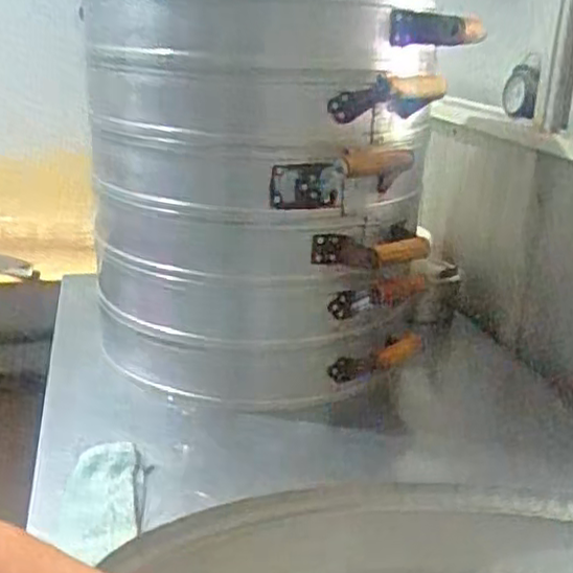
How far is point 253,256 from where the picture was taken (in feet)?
3.269

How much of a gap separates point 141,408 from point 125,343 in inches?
4.08

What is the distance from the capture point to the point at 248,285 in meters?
1.017

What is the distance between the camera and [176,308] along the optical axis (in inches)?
40.99

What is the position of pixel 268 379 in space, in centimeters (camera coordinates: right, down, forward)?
(-2.7, 13.6, 107.2)

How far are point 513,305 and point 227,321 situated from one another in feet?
1.774

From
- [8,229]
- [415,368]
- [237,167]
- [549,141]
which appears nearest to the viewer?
[237,167]

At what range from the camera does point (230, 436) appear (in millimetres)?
1041

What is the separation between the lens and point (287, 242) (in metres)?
0.988

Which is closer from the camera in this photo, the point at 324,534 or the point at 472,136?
the point at 324,534

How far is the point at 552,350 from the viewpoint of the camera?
121.0cm

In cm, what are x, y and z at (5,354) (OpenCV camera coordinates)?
(-77.5, 18.9, 202.0)

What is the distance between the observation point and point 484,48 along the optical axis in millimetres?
1151

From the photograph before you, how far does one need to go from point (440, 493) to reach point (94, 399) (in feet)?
2.194

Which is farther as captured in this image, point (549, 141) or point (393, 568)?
point (549, 141)

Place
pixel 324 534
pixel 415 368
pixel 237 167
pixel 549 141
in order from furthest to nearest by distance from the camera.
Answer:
pixel 415 368 > pixel 549 141 > pixel 237 167 > pixel 324 534

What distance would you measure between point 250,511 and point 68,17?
0.920 meters

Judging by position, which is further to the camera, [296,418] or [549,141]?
[549,141]

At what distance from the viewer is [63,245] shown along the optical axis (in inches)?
78.87

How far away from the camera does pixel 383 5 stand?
91.9 cm

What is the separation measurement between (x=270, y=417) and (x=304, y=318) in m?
0.157

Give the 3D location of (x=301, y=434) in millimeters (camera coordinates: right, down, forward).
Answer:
(22, 210, 1036)

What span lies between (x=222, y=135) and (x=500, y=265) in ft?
2.000
